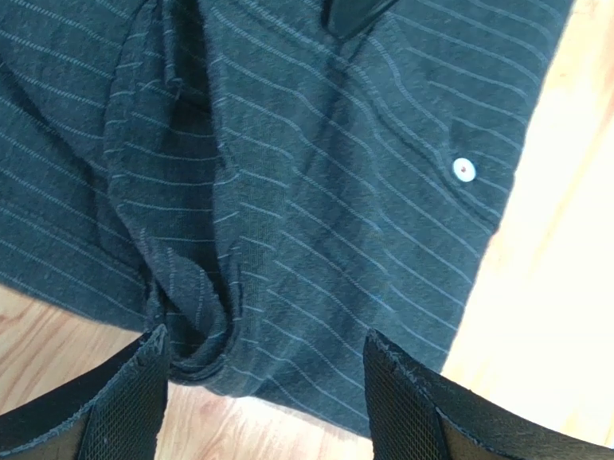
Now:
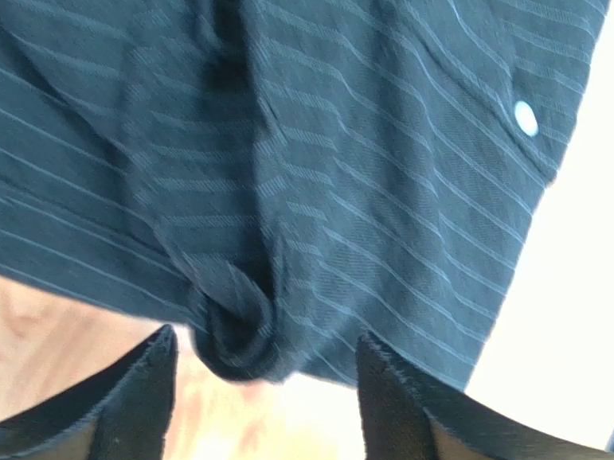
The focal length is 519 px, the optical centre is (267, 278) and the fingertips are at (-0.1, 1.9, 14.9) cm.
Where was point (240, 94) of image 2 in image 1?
[204, 135]
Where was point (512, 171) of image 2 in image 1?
[453, 216]
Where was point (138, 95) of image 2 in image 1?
[116, 128]
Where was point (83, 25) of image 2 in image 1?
[71, 66]
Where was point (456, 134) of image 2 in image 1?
[399, 180]
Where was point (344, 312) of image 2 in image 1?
[293, 337]
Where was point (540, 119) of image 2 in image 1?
[479, 171]
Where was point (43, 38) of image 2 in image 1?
[37, 75]
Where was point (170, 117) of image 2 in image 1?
[142, 148]
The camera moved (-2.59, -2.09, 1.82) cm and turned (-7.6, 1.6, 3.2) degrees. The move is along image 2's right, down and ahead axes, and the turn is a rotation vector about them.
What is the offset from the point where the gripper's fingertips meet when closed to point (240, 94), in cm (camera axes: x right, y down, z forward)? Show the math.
In image 1: (204, 135)
Lens distortion: small
Corrected for the turn = (204, 135) rotated by (7.6, -1.6, -3.2) degrees = (176, 61)
Shift in x = 176 − 240 = -64 px
Pixels from centre = 176 − 267 = -91 px
Depth = (focal length × move right − pixels from centre × move ahead) ÷ shift = (519 × (-2.59) − (-91) × 1.82) ÷ (-64) = (-1344.21 − (-165.62)) ÷ (-64) = -1178.59 ÷ (-64) = 18.4 cm
Right of the camera = (x − centre x) × depth ÷ focal length = (240 − 267) × 18.4 ÷ 519 = -1.0 cm
Down from the camera = (y − centre y) × depth ÷ focal length = (94 − 278) × 18.4 ÷ 519 = -6.5 cm
Offset = (right, down, depth) − fingertips = (-1.0, -6.5, 18.4) − (-0.1, 1.9, 14.9) = (-0.9, -8.4, 3.5) cm
Between the fingers? no
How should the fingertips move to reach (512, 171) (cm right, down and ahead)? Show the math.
In image 1: (453, 216)
Lens distortion: small
Corrected for the turn = (453, 216) rotated by (7.6, -1.6, -3.2) degrees = (436, 135)
Shift in x = 436 − 512 = -76 px
Pixels from centre = 436 − 267 = 169 px
Depth = (focal length × move right − pixels from centre × move ahead) ÷ shift = (519 × (-2.59) − 169 × 1.82) ÷ (-76) = (-1344.21 − 307.58) ÷ (-76) = -1651.79 ÷ (-76) = 21.7 cm
Right of the camera = (x − centre x) × depth ÷ focal length = (512 − 267) × 21.7 ÷ 519 = 10.2 cm
Down from the camera = (y − centre y) × depth ÷ focal length = (171 − 278) × 21.7 ÷ 519 = -4.5 cm
Offset = (right, down, depth) − fingertips = (10.2, -4.5, 21.7) − (-0.1, 1.9, 14.9) = (10.3, -6.4, 6.8) cm
Between the fingers? no
